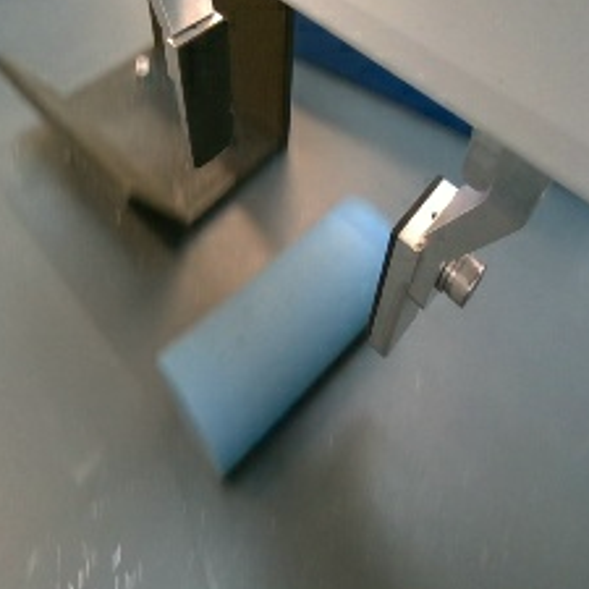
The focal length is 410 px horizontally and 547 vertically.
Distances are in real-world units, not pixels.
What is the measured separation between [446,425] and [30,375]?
6.73 inches

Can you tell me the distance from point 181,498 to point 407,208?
0.157m

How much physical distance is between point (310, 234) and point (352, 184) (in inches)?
2.63

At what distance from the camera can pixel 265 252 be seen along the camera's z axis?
0.664 ft

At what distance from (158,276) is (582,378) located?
19.1cm

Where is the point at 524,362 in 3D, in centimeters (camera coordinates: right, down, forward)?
(10.0, 2.2, 18.1)

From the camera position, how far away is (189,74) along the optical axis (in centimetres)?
14.5

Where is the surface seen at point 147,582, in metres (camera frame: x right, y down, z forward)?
(-0.049, 0.072, 0.131)

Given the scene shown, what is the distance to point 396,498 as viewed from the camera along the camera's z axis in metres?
0.150

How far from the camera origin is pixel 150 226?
207 millimetres

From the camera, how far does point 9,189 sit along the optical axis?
0.698 feet

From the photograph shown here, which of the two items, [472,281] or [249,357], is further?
[249,357]

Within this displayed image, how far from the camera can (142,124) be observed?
0.769ft

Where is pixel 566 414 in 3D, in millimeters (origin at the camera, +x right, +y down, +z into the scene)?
(110, 37, 171)

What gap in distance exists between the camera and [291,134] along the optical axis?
24.9 cm

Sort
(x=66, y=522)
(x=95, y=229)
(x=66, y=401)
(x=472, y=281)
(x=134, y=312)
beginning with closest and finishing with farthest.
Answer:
(x=472, y=281) < (x=66, y=522) < (x=66, y=401) < (x=134, y=312) < (x=95, y=229)

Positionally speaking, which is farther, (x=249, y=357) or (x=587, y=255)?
(x=587, y=255)

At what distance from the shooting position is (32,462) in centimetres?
14.6

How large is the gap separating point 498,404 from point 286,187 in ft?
0.427

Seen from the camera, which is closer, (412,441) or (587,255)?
(412,441)

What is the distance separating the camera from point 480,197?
0.092 m

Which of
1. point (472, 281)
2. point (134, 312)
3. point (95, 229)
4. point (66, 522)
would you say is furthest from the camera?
point (95, 229)

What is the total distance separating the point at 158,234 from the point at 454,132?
0.184m
